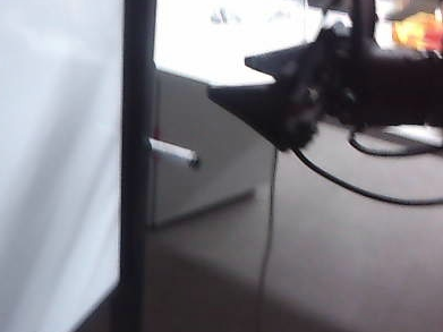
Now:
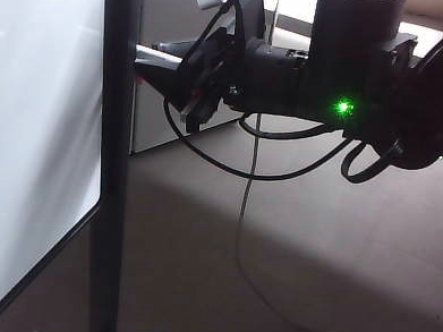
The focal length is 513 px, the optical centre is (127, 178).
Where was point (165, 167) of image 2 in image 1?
[183, 239]
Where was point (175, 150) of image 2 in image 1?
[193, 222]
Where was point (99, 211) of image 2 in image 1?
[114, 289]
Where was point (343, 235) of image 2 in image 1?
[367, 305]
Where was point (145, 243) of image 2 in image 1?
[165, 316]
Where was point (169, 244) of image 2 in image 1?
[189, 317]
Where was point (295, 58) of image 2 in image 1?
moved
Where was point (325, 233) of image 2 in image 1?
[349, 304]
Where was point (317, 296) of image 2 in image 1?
out of view
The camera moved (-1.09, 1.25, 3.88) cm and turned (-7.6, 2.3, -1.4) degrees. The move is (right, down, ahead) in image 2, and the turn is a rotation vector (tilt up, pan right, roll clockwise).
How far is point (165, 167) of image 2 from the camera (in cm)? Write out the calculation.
Same point in image 1: (183, 239)
Lens distortion: small
Corrected for the turn = (183, 239) rotated by (7.6, -2.3, 1.4) degrees = (161, 172)
Disparity in y = 172 - 167 = 5 px, too small to triangulate
Estimated depth ≈ 175.7 cm
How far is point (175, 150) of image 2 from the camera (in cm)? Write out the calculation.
Same point in image 1: (193, 222)
Lens distortion: small
Corrected for the turn = (193, 222) rotated by (7.6, -2.3, 1.4) degrees = (172, 155)
Disparity in y = 155 - 150 = 5 px, too small to triangulate
Estimated depth ≈ 183.1 cm
